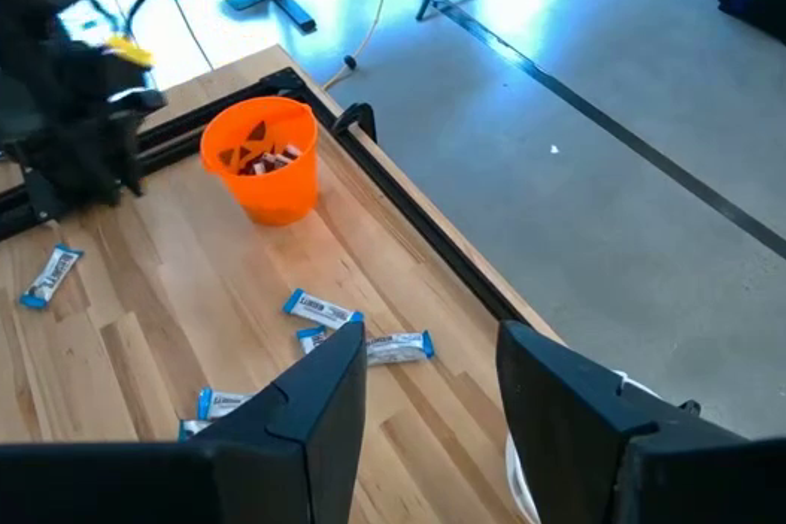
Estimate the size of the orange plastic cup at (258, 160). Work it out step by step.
True size ≈ 16.8 cm
Edges: (258, 97), (258, 221)
Size in the image = 221 − 97 = 124 px
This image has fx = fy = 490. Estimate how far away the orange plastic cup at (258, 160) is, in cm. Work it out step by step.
Depth = focal length × true size / size in the image = 490 × 16.8 / 124 = 66.4 cm
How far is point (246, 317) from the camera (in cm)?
59.7
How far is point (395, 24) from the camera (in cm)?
248.2
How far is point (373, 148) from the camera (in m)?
0.741
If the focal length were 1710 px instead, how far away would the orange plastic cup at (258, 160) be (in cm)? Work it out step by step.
Depth = focal length × true size / size in the image = 1710 × 16.8 / 124 = 231.7 cm
